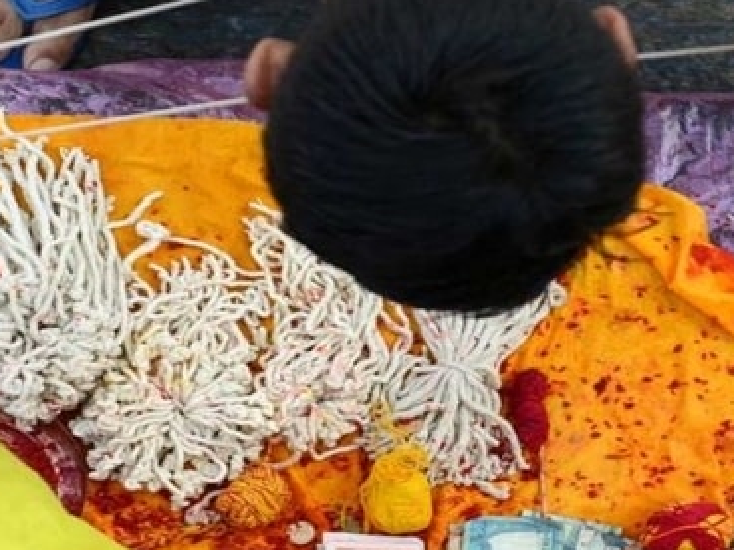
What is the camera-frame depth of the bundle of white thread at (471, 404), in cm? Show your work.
Opposite edges: (547, 289), (501, 498)
Real size across the line of sight: about 30.6 cm
Size in the image = sqrt((547 - 501)^2 + (498 - 289)^2) = 214 px
Focal length: about 1510 px
Distance = focal length * real size / size in the image = 1510 * 30.6 / 214 = 215.9 cm
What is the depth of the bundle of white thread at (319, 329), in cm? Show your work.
Opposite edges: (270, 208), (296, 455)
Real size across the line of sight: about 36.3 cm
Size in the image = sqrt((296 - 270)^2 + (455 - 208)^2) = 248 px
Distance = focal length * real size / size in the image = 1510 * 36.3 / 248 = 221.0 cm
